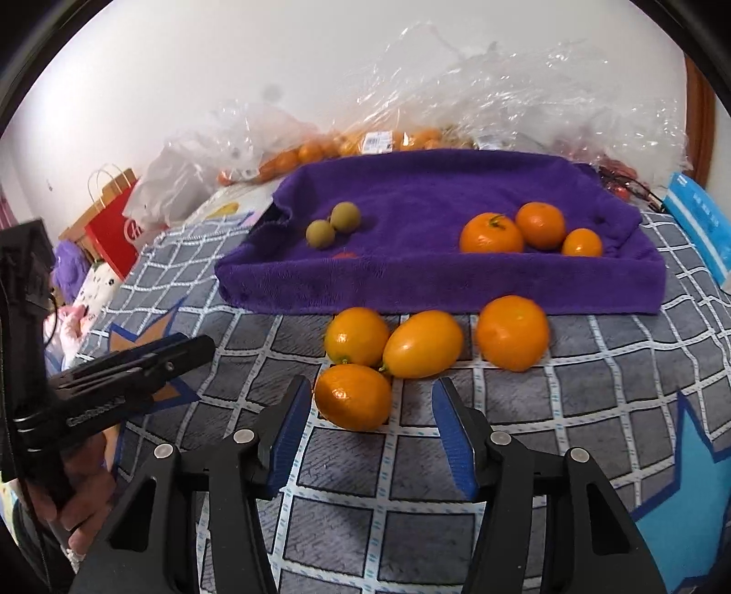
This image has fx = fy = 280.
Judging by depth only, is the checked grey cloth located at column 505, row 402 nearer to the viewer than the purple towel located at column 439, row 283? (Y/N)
Y
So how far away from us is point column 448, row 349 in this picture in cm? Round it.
13
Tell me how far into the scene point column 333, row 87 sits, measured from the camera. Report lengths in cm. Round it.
38
